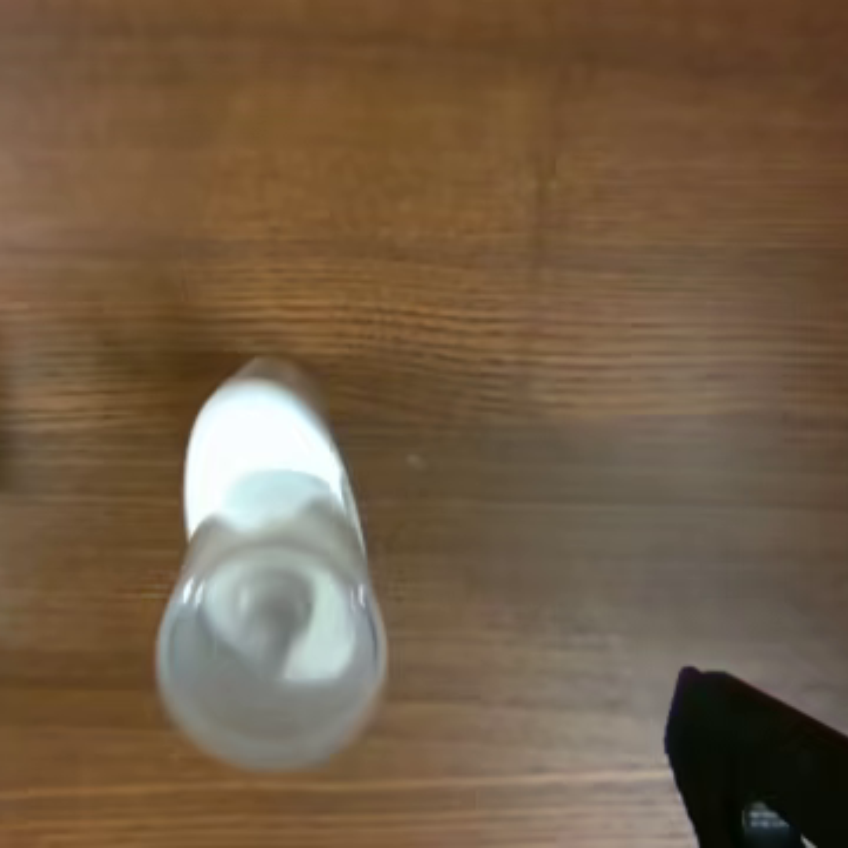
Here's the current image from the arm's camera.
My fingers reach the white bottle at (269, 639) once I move 0.007m to the left, 0.003m up and 0.008m forward.
